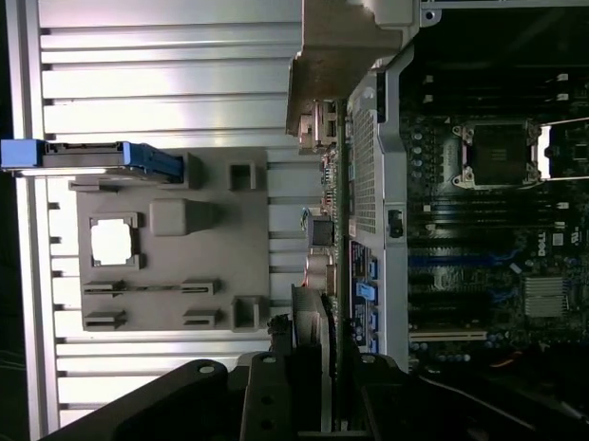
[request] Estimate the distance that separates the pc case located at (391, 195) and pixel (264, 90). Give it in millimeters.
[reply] 232
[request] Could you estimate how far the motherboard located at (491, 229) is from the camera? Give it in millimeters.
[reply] 412
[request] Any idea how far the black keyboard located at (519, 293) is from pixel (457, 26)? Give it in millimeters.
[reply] No black keyboard in this image
